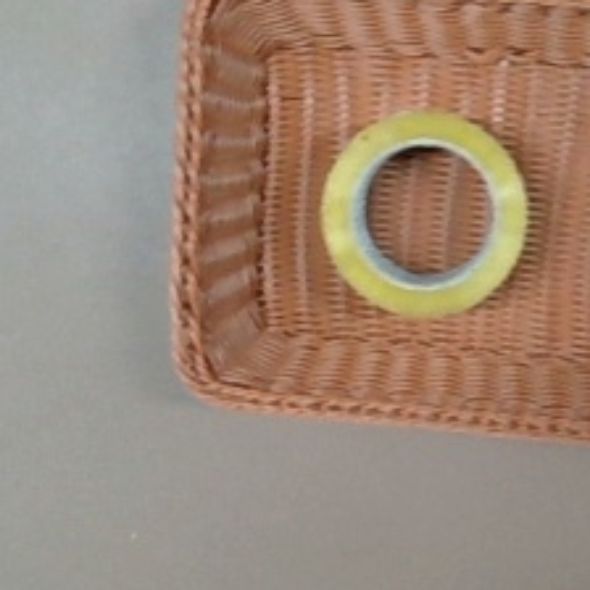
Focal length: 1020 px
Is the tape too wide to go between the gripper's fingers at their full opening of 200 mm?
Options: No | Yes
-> No
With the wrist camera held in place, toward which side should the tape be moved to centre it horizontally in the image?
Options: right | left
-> left
